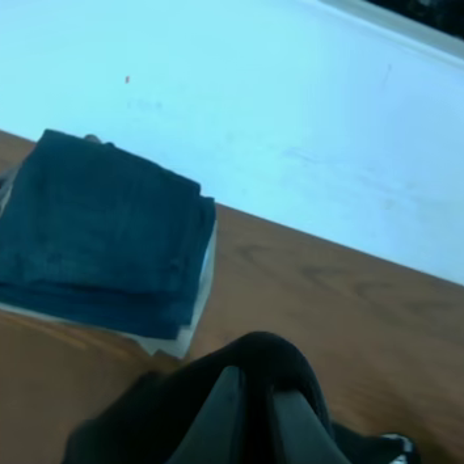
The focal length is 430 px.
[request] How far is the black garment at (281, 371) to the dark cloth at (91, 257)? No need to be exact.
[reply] Best guess: 45cm.
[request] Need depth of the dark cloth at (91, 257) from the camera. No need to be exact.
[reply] Around 49cm.
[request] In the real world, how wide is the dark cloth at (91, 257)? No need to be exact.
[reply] That'd be about 24cm.
